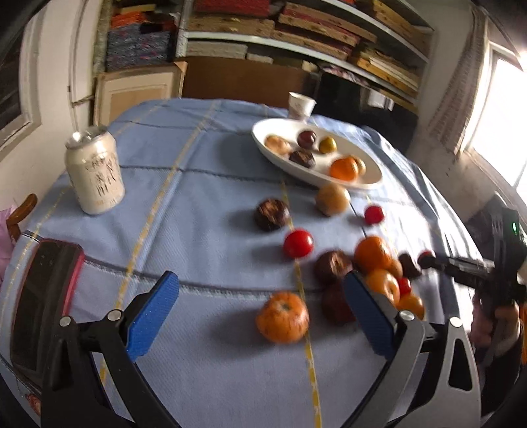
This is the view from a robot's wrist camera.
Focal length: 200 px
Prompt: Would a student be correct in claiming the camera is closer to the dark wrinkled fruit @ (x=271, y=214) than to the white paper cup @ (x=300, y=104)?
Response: Yes.

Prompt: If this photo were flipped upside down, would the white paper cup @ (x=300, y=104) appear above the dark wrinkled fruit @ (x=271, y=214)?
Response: No.

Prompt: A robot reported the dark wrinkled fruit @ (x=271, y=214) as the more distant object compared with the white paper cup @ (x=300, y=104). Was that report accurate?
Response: No.

